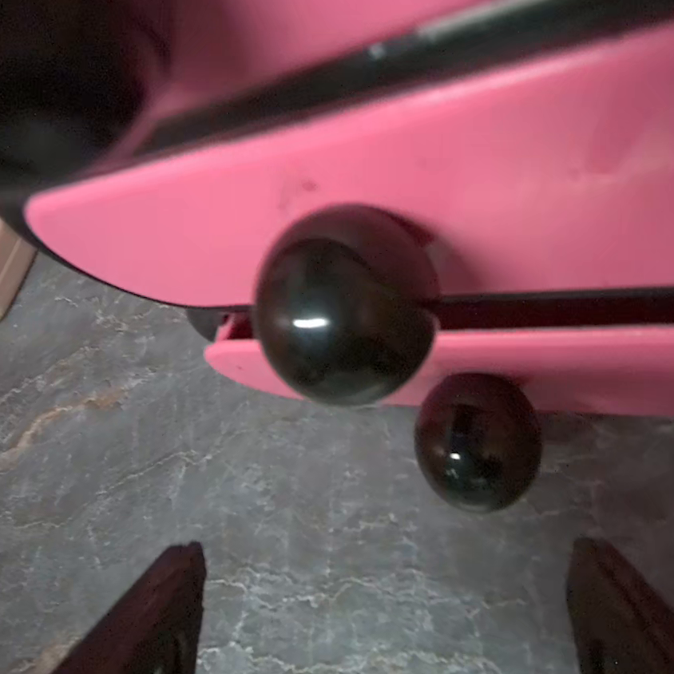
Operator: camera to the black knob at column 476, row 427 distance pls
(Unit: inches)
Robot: 4.7 in.
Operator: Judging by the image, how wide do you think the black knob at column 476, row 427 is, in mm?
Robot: 28 mm.
